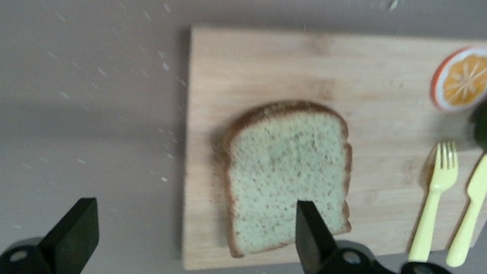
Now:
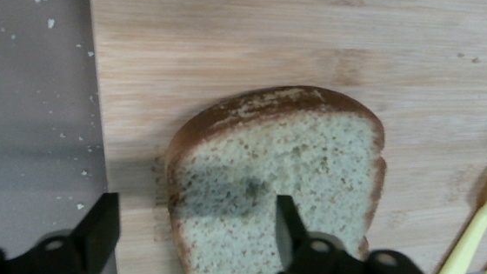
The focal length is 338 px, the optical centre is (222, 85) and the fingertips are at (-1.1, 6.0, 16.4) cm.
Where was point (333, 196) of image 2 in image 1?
[321, 167]
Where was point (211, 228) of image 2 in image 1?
[248, 186]
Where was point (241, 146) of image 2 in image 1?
[266, 132]
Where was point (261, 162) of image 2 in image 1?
[277, 143]
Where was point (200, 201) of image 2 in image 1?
[242, 165]
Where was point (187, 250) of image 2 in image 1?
[232, 202]
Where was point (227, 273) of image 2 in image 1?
[256, 222]
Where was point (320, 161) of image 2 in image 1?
[311, 143]
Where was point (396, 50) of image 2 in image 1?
[352, 80]
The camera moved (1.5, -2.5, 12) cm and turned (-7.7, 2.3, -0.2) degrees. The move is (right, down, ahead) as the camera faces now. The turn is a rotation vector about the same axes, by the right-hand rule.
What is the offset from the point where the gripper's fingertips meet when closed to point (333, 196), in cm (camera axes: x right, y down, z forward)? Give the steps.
Same point in image 1: (321, 167)
Lens distortion: small
With the camera's turn undone = (321, 167) rotated by (7.7, -2.3, 0.2) degrees = (304, 120)
Shift in y = 120 − 196 = -76 px
Pixels from centre = 120 − 85 = 35 px
Depth = (focal length × move down − pixels from centre × move ahead) / shift = (338 × (-2.5) − 35 × 12) / (-76) = (-845 − 420) / (-76) = -1265 / (-76) = 16.6 cm
Right of the camera = (x − centre x) × depth / focal length = (333 − 222) × 16.6 / 338 = 5.5 cm
Down from the camera = (y − centre y) × depth / focal length = (196 − 85) × 16.6 / 338 = 5.5 cm
From the fingertips = (right, down, depth) − fingertips = (5.5, 5.5, 16.6) − (-1.1, 6.0, 16.4) = (6.6, -0.5, 0.2) cm
Between the fingers? no
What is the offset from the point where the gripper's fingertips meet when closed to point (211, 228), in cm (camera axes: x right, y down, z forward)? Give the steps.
Same point in image 1: (248, 186)
Lens distortion: small
With the camera's turn undone = (248, 186) rotated by (7.7, -2.3, 0.2) degrees = (234, 138)
Shift in y = 138 − 228 = -90 px
Pixels from centre = 138 − 85 = 53 px
Depth = (focal length × move down − pixels from centre × move ahead) / shift = (338 × (-2.5) − 53 × 12) / (-90) = (-845 − 636) / (-90) = -1481 / (-90) = 16.5 cm
Right of the camera = (x − centre x) × depth / focal length = (211 − 222) × 16.5 / 338 = -0.5 cm
Down from the camera = (y − centre y) × depth / focal length = (228 − 85) × 16.5 / 338 = 7.0 cm
From the fingertips = (right, down, depth) − fingertips = (-0.5, 7.0, 16.5) − (-1.1, 6.0, 16.4) = (0.6, 1.0, 0.1) cm
Between the fingers? maybe
